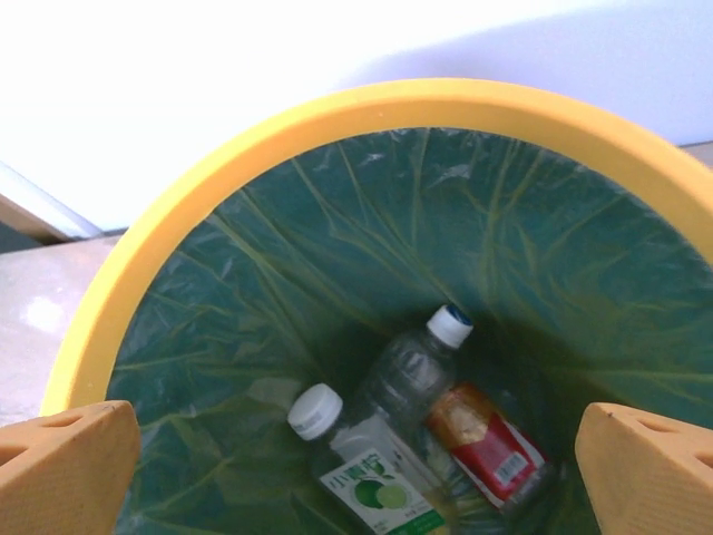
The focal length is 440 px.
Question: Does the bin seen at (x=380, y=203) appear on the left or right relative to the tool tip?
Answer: Right.

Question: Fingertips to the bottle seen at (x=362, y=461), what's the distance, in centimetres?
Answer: Approximately 25.5 centimetres.

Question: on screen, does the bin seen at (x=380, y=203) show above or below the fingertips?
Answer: Above.

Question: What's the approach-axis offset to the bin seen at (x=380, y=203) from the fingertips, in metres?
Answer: Approximately 0.176 metres.

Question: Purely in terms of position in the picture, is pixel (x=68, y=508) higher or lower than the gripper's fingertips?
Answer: Lower.

